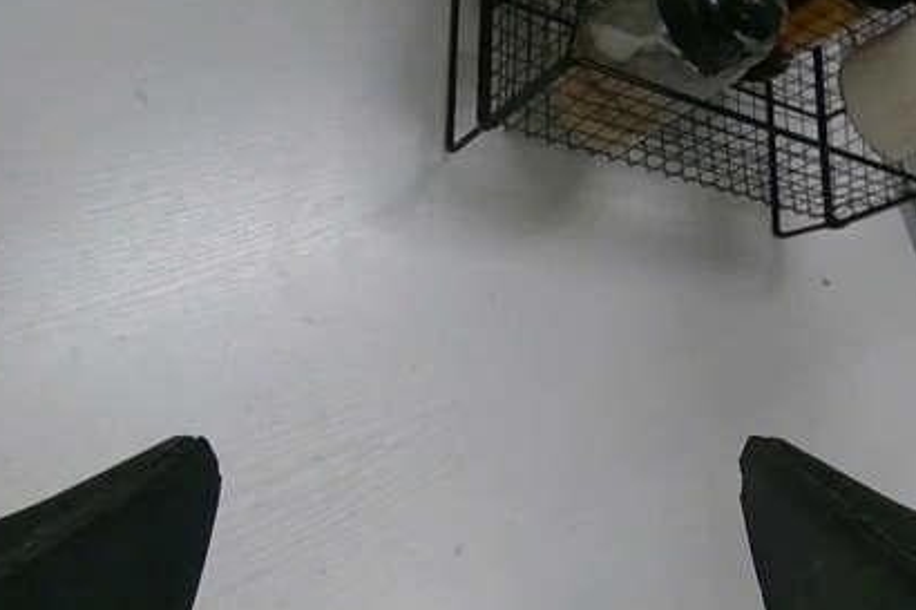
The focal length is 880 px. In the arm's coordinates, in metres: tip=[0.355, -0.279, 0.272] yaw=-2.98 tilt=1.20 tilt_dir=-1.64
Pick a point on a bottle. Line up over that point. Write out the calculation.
Bottle: at (707, 16)
Spot straight below the gripper: (192, 527)
Offset right in the picture ≈ 0.165 m
Offset up in the picture ≈ 0.209 m
Picture right, in the arm's axes = (cos(yaw), sin(yaw)) = (cos(-2.98), sin(-2.98)) = (-0.987, -0.161)
Picture up, in the arm's axes = (-sin(yaw), cos(yaw)) = (0.161, -0.987)
Move = offset right × picture right + offset up × picture up = 0.165 × (-0.987, -0.161) + 0.209 × (0.161, -0.987) = (-0.129, -0.233) m
New position = tip + move = (0.355, -0.279) + (-0.129, -0.233) = (0.226, -0.512) m
Length of the move = √((-0.129)² + (-0.233)²) = 0.266 m
Lined up before the move (within 0.02 m)? 0.266 ≥ 0.02, so no
